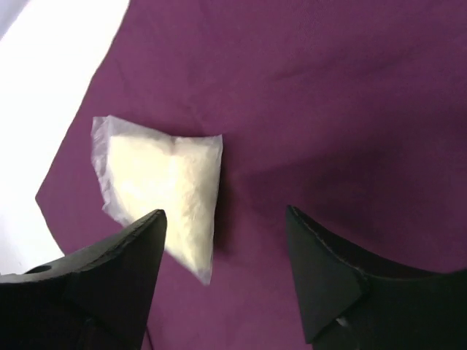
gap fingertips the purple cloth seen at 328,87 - 3.2 inches
